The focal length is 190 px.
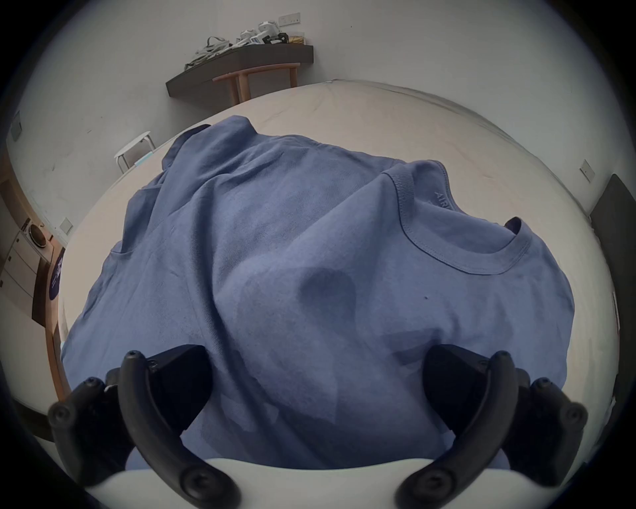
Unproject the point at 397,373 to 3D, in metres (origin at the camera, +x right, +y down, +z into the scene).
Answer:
(0.053, 0.079, 0.102)

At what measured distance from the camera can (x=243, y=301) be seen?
0.370 feet

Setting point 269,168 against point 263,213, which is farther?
point 269,168

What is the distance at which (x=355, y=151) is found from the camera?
0.194 metres

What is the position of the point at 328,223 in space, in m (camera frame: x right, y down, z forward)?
(0.008, -0.023, 0.134)

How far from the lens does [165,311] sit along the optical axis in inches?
4.73

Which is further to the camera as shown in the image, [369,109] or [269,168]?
[369,109]

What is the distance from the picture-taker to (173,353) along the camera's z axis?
7.9cm

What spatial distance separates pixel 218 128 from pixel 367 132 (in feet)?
0.770

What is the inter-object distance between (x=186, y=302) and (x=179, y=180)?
0.578ft

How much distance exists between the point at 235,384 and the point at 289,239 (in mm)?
115

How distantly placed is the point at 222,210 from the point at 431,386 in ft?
0.774

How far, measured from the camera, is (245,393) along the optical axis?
0.311ft

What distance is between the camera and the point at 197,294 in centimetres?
12.4

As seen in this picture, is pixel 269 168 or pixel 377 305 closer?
pixel 377 305

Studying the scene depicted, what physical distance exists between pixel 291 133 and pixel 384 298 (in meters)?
0.239

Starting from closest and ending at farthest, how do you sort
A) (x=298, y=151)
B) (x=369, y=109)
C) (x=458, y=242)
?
(x=458, y=242)
(x=298, y=151)
(x=369, y=109)

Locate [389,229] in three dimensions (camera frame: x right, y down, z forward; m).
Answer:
(0.060, -0.022, 0.150)

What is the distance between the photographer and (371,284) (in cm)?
13.2

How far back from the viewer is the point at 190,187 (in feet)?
0.623

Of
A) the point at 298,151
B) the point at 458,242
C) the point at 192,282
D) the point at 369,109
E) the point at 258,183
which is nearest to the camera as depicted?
the point at 192,282

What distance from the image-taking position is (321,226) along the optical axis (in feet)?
0.442

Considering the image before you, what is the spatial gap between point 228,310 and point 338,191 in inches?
5.69
